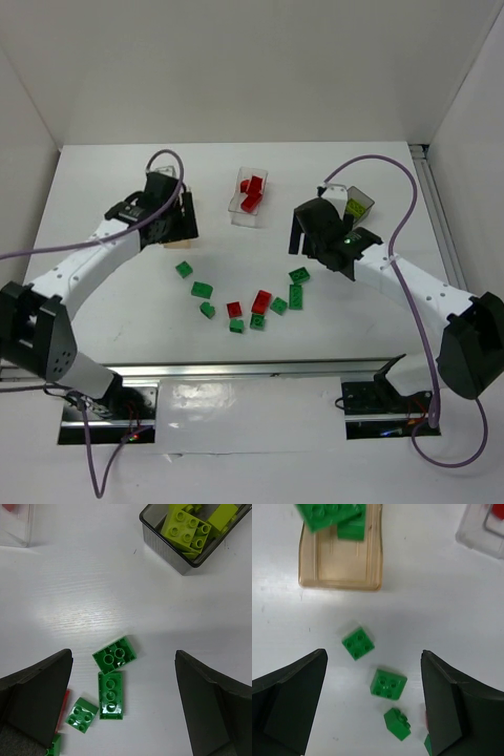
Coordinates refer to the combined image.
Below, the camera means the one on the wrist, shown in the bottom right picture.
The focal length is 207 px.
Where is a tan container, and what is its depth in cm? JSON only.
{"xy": [340, 561], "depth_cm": 25.7}
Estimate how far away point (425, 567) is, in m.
0.27
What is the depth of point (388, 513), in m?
0.25
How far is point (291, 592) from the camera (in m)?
0.26
